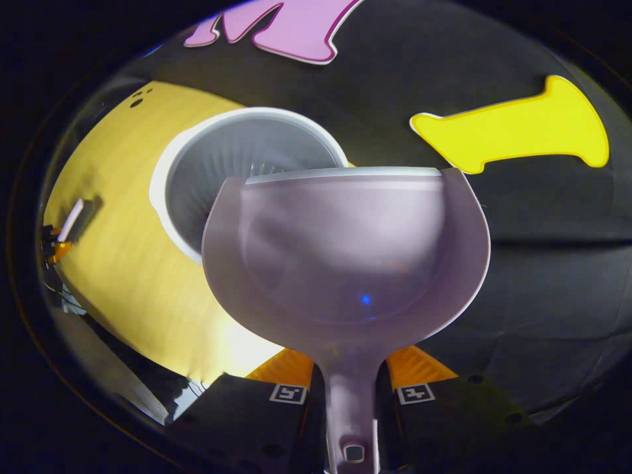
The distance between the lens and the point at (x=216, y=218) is sixteen centimetres.
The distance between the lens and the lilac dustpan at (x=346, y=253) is sixteen centimetres.
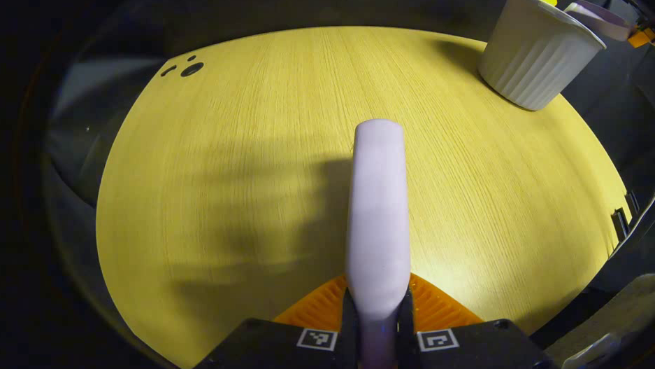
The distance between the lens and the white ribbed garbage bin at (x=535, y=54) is nineteen centimetres.
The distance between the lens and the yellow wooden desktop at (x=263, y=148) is twenty-six centimetres.
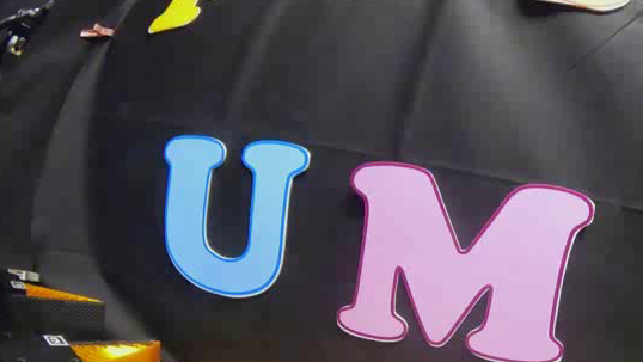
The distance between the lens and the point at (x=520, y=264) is forty-nine centimetres.
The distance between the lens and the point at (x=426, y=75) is fifty-seven centimetres.
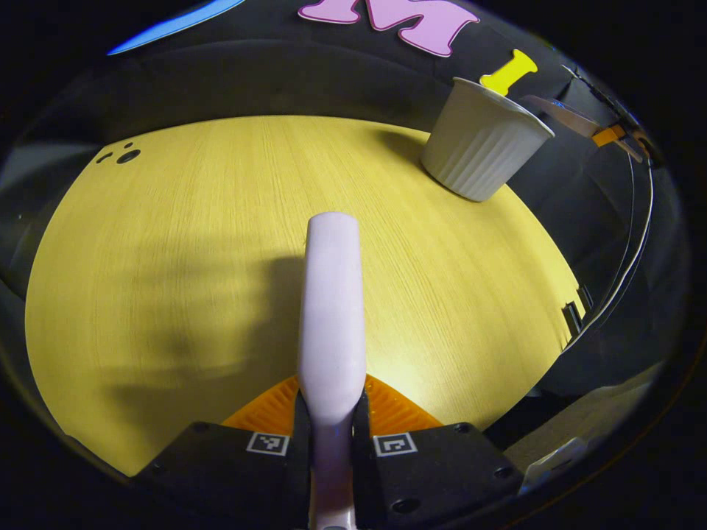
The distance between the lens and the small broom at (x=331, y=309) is thirteen centimetres.
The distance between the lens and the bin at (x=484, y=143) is thirty-three centimetres.
